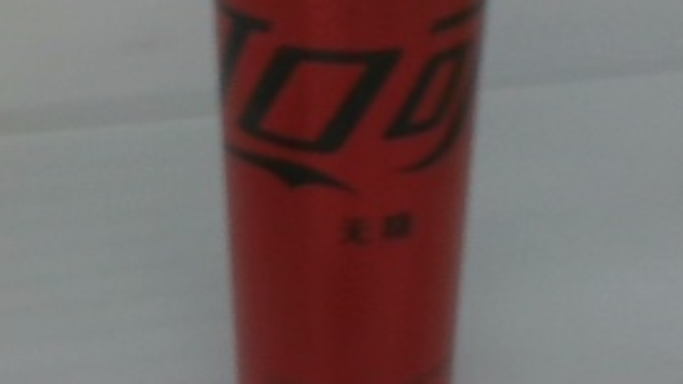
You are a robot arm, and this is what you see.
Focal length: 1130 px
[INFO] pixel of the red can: (345, 159)
